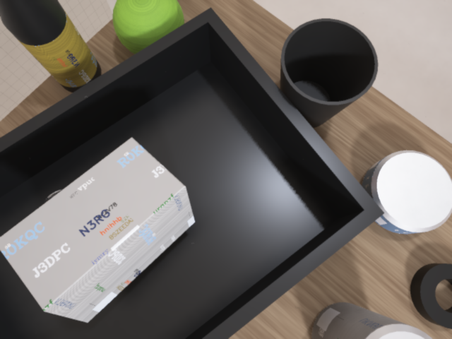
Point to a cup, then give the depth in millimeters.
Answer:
(326, 68), 380 millimeters

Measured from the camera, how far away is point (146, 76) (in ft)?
1.172

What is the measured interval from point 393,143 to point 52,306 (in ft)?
1.211

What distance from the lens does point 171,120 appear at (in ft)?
1.301

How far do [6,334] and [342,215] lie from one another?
0.357 meters

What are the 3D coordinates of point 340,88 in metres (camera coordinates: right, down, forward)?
(0.126, -0.089, 0.378)

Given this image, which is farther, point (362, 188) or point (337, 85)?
point (337, 85)

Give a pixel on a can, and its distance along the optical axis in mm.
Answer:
(409, 192), 345 mm

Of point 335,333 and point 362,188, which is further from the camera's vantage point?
point 362,188

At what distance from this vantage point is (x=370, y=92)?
0.410 m

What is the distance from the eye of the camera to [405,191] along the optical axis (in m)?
0.345

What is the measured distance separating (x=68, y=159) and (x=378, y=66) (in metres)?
1.429

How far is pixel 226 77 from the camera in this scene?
1.318ft

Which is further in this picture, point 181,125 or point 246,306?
point 181,125

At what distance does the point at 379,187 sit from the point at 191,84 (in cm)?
23.8

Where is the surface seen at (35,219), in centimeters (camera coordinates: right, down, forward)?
(-13.8, 3.7, 24.8)

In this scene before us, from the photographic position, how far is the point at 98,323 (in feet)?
1.126

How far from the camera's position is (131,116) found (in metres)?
0.397

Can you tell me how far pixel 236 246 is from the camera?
1.188ft
